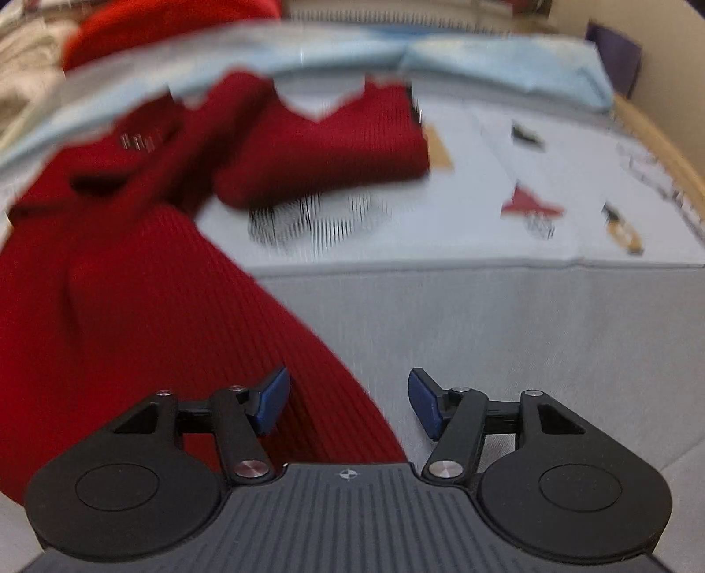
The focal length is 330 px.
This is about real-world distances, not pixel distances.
**Can you estimate how far the spot at (298, 45) is from the spot at (476, 363)?**
0.679 metres

**camera to the spot at (476, 363) distance pls**
0.199 metres

**Could you estimate how far the spot at (612, 162) is from the camera?**
0.365 metres

**From the camera's point of view, is the spot at (298, 45) or the spot at (230, 198) farther away?**
the spot at (298, 45)

**Quick one: depth of the spot at (178, 41)?**
0.498 metres

**The spot at (565, 54) — depth?**
0.477 metres

**Could you estimate how far the spot at (445, 277) is from the camera?**
0.238 metres

